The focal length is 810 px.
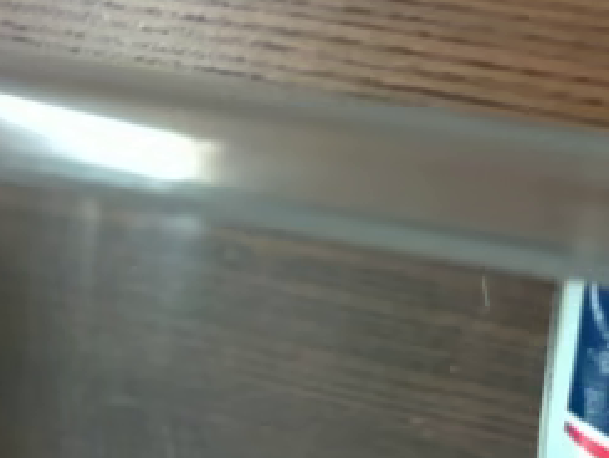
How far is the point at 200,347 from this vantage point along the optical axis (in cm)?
15.1

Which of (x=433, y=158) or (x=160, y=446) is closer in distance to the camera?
(x=433, y=158)

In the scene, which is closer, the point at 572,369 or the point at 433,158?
the point at 572,369

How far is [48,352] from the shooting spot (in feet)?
0.529

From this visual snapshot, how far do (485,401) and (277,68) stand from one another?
6.7cm

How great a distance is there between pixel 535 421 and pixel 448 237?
34mm

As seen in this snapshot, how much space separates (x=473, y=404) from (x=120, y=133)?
0.079 metres

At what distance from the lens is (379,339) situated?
139 millimetres

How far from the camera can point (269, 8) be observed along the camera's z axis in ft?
0.459

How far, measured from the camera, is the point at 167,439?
0.508 feet

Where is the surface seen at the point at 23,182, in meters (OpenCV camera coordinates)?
(-0.050, -0.008, 0.159)

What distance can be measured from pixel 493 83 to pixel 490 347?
0.144 ft

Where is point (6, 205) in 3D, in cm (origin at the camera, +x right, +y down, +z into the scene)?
(-5.4, -0.4, 16.1)

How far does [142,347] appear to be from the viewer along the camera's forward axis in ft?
0.507

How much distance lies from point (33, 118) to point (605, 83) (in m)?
0.102

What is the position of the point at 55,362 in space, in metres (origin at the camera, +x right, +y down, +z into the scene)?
(-0.045, 0.025, 0.161)

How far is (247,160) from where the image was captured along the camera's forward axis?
144mm

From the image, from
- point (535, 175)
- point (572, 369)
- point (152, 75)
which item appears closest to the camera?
point (572, 369)

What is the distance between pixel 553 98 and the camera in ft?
0.413

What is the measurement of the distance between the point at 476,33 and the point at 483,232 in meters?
0.033

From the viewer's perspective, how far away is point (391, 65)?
134 millimetres

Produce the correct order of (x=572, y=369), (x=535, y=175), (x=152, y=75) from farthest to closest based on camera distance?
(x=152, y=75) > (x=535, y=175) > (x=572, y=369)
